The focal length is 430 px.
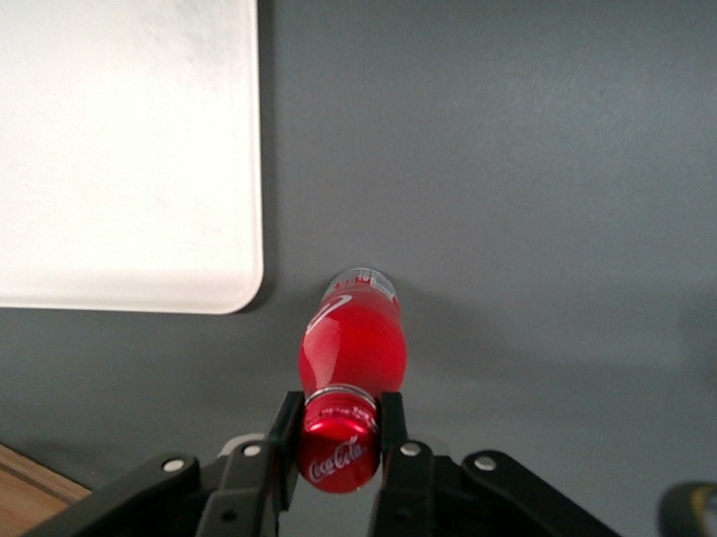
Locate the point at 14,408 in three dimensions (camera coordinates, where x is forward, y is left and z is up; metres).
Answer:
(0.338, 0.276, -0.111)

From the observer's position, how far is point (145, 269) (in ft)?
1.03

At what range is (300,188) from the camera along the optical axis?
301 millimetres

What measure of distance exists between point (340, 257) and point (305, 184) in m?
0.06

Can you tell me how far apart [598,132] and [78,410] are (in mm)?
434

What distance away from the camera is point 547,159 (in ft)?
0.95

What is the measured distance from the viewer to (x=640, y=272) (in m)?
0.30

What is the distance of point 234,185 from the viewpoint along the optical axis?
302 mm

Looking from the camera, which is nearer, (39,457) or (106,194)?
(106,194)

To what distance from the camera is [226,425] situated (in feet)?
1.09

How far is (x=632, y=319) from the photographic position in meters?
0.31

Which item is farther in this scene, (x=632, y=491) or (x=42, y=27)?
(x=632, y=491)

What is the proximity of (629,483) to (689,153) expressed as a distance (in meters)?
0.25

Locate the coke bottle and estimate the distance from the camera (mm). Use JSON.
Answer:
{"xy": [350, 350], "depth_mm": 170}

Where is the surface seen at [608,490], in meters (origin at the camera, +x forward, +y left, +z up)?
(0.328, -0.188, -0.170)

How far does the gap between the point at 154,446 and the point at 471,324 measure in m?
0.26

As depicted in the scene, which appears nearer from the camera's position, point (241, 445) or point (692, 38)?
point (241, 445)

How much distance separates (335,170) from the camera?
0.30 metres
